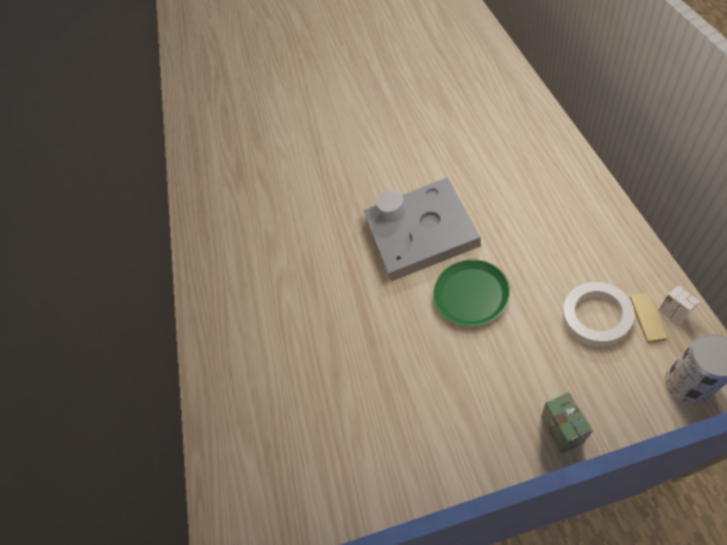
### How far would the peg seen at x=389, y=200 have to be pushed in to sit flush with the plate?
roughly 3.5 cm

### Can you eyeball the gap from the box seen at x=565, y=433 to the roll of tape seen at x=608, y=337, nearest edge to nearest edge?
roughly 11.9 cm

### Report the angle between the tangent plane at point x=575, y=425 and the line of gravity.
roughly 90°

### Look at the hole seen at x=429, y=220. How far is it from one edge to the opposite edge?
roughly 4.2 cm

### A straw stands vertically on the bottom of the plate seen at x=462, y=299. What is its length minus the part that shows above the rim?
roughly 1.2 cm

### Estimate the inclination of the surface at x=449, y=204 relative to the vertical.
roughly 90°

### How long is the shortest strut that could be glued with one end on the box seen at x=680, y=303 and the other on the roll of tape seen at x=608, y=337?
roughly 4.5 cm

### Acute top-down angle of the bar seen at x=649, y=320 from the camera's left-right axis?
roughly 86°

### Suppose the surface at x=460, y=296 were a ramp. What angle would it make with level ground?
roughly 0°

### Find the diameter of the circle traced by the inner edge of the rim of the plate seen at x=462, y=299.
roughly 13.4 cm

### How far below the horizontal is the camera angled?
roughly 56°

